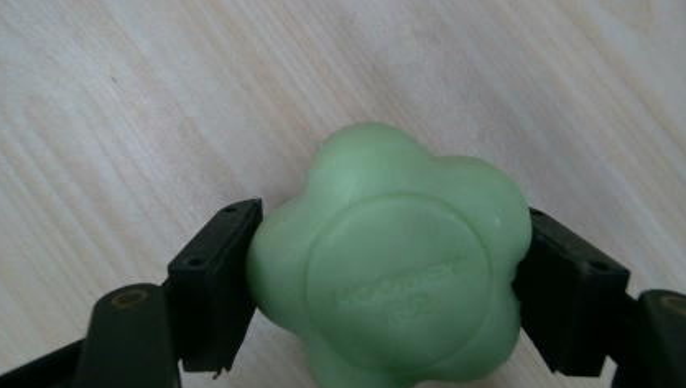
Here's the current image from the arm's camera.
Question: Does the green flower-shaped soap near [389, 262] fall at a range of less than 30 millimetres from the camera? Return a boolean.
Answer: false

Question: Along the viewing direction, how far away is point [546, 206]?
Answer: 11.4 centimetres

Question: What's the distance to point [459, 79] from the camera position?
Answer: 11.1 centimetres

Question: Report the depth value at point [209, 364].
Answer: 6.8 centimetres

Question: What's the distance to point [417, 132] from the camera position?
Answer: 11.2 centimetres

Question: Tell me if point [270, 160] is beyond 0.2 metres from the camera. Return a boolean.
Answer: false

